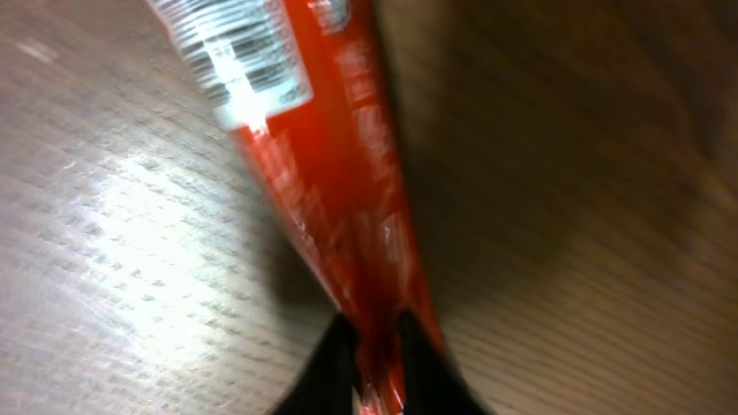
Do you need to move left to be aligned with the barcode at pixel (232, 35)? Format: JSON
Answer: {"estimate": true}
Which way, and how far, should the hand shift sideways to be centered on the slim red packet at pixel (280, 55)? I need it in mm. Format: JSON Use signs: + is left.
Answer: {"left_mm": 15}
